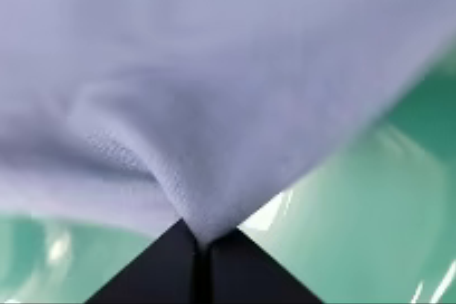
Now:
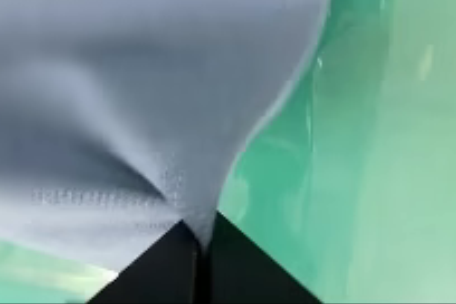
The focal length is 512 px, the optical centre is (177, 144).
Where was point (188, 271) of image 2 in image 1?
on the gripper
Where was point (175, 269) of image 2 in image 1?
on the gripper
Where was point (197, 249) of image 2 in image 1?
on the gripper
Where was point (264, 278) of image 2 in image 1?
on the gripper
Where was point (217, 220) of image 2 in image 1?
on the gripper
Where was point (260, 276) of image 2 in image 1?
on the gripper
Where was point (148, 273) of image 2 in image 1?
on the gripper
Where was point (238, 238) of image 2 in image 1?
on the gripper
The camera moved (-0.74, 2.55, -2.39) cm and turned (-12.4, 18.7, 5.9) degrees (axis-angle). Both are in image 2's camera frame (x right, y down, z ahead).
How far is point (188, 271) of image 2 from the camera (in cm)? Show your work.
In image 1: it moves with the camera, so can't triangulate
Depth by eye ≈ 12.1 cm
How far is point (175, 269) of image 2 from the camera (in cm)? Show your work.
In image 1: it moves with the camera, so can't triangulate
Depth by eye ≈ 12.1 cm
